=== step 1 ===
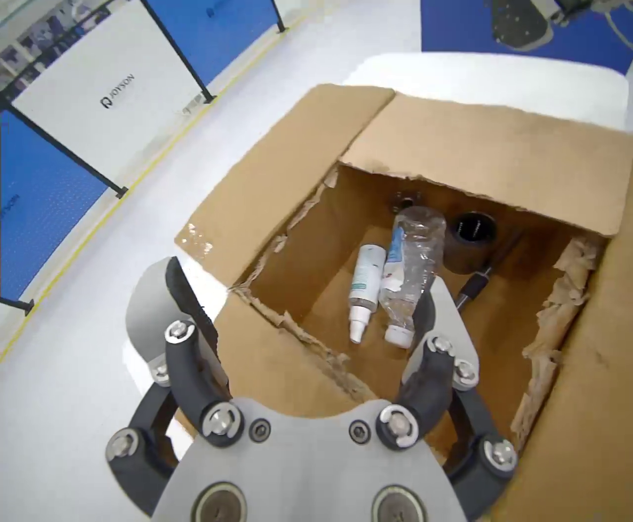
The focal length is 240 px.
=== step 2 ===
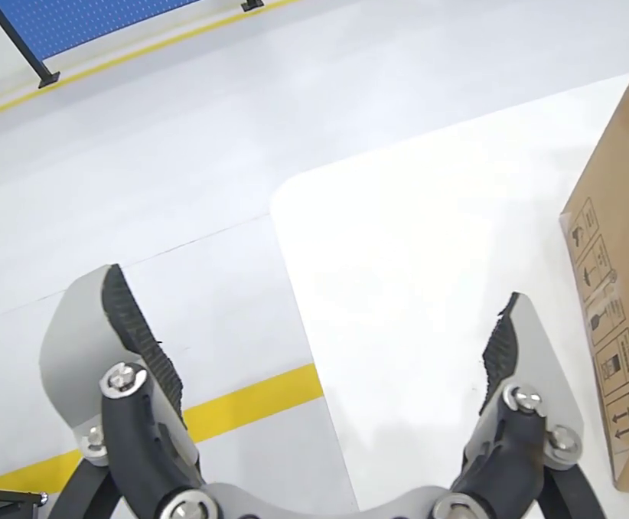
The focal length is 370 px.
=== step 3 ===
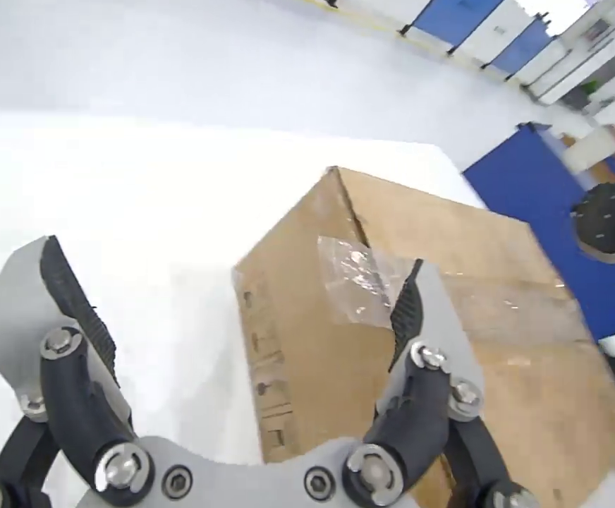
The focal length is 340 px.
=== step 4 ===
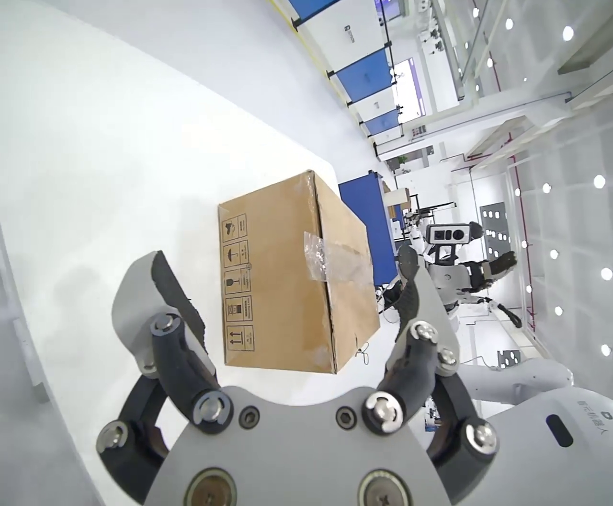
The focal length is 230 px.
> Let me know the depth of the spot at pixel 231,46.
1.615 m.
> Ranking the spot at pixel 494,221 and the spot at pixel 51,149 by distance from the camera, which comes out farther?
The spot at pixel 494,221.
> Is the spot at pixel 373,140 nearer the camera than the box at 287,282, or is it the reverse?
The box at 287,282.
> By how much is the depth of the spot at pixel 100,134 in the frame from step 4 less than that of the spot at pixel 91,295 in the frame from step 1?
1.507 m.
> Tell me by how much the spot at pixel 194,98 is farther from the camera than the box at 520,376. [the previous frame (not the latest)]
1.246 m.
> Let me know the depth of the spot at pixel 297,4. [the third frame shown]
2.898 m.
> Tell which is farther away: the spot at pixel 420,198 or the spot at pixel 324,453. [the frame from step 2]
The spot at pixel 324,453.
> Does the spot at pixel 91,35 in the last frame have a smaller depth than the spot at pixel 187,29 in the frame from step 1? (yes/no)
Yes.
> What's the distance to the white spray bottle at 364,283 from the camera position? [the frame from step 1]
0.327 m.
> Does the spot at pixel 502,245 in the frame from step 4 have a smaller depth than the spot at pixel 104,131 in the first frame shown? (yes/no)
No.
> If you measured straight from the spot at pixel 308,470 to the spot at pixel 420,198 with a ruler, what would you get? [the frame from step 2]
0.777 m.
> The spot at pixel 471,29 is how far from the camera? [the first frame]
0.663 m.
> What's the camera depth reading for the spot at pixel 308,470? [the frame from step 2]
0.878 m.
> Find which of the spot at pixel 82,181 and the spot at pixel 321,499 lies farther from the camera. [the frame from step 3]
The spot at pixel 82,181.
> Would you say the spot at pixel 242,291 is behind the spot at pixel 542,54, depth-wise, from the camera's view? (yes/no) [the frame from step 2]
No.
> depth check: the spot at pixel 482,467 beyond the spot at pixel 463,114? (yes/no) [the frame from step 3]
No.
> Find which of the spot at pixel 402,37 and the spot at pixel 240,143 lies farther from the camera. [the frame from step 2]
The spot at pixel 402,37.
